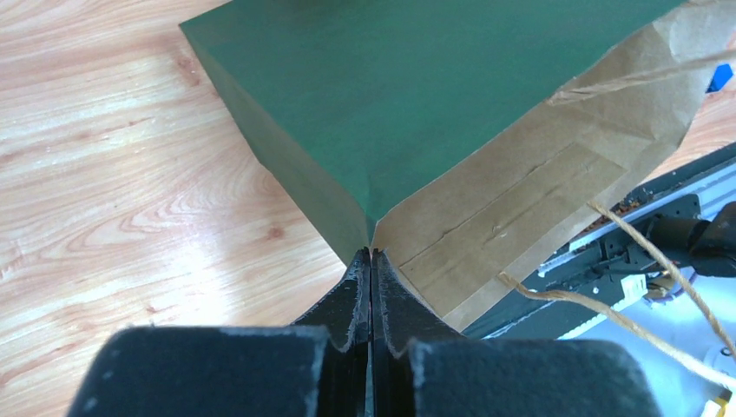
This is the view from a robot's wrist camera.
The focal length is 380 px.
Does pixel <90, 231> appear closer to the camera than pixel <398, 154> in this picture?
No.
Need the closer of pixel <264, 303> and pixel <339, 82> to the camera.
Pixel <339, 82>.
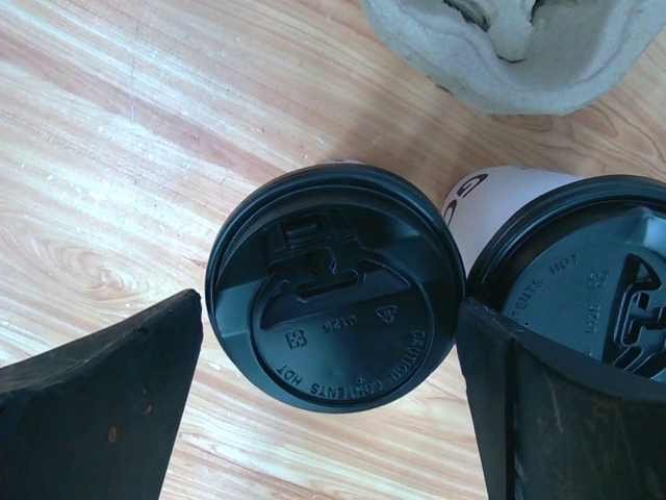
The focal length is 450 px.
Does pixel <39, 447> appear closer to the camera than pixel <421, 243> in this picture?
Yes.
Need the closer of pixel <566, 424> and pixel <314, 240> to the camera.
Pixel <566, 424>.
